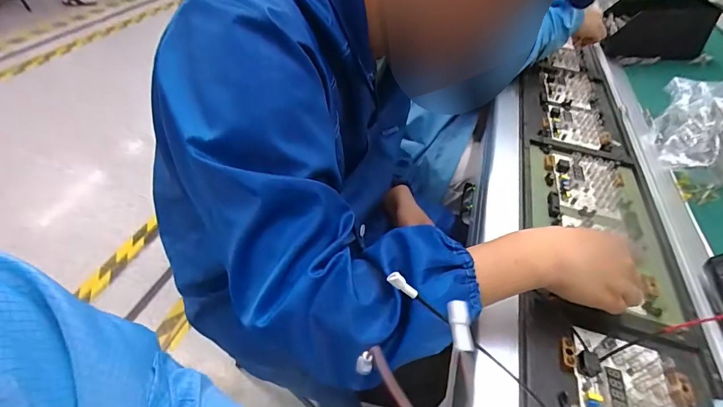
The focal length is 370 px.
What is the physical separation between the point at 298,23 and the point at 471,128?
25.23 inches

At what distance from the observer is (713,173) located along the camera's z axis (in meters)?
0.600

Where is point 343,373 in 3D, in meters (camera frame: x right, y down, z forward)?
(-0.016, 0.155, 0.340)

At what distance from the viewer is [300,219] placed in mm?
342

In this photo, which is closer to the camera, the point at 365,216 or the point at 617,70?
the point at 365,216

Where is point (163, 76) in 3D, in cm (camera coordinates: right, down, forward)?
(-20.3, -13.1, 38.3)

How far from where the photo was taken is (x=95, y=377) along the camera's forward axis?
21.9 cm

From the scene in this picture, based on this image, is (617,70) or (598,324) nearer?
(598,324)

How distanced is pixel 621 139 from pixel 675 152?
0.324 feet

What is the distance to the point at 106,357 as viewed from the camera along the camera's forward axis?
0.228m

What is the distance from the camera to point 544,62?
92.2 cm

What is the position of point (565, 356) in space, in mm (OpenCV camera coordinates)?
(209, 157, 380)

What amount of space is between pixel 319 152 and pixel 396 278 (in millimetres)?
165

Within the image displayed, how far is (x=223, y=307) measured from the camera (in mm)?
569

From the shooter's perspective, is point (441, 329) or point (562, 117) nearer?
point (441, 329)

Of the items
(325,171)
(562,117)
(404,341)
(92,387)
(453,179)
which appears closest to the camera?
(92,387)

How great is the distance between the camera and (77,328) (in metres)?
0.219

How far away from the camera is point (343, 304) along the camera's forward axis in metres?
0.328

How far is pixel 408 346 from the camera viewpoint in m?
0.315

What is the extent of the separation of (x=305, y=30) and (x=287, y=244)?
0.207 m

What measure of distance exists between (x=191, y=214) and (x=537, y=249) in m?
0.454

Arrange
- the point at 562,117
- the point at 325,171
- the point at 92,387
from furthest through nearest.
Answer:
the point at 562,117 → the point at 325,171 → the point at 92,387

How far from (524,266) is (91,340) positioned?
34.4 cm
